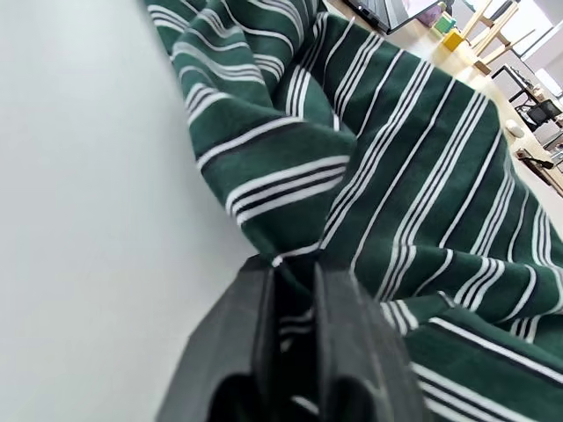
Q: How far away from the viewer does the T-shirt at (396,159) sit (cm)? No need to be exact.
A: 14 cm
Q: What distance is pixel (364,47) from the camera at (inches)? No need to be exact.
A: 6 in
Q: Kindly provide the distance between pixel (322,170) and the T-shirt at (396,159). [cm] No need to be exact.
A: 8 cm
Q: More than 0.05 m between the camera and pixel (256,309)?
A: yes
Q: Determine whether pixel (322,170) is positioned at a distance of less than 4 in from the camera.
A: yes
